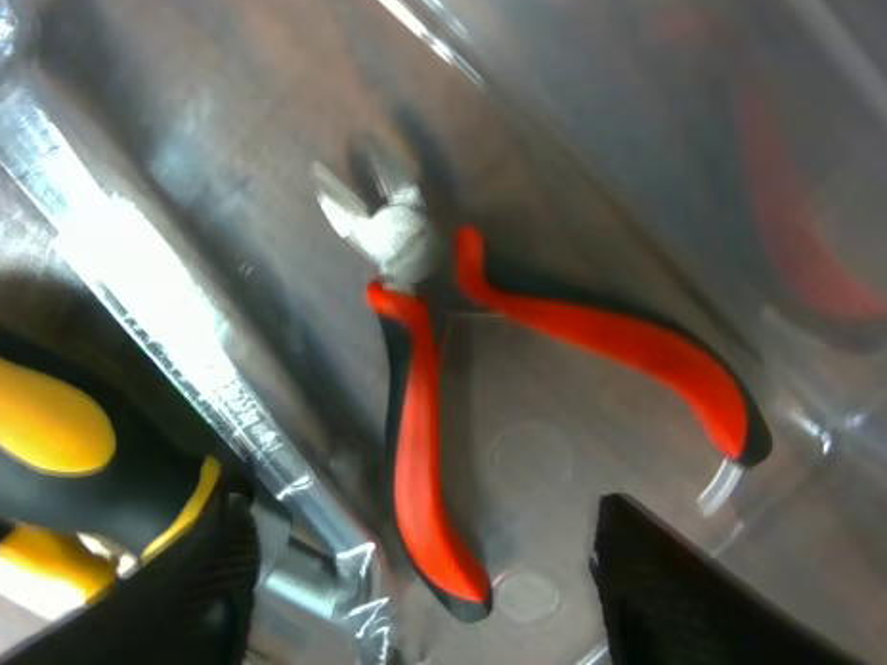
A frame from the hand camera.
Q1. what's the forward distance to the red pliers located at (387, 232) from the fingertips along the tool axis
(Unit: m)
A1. Around 0.051 m forward.

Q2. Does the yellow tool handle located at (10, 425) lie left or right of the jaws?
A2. Going by the photo, left.

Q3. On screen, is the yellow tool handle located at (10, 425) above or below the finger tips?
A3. In the photo, the yellow tool handle located at (10, 425) is above the finger tips.

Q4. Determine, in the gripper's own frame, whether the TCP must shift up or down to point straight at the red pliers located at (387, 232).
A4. You'd move up.

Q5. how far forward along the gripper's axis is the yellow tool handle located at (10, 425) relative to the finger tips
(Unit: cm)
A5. Still 1.9 cm.

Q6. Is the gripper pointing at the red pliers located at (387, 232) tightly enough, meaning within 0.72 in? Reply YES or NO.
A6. NO.

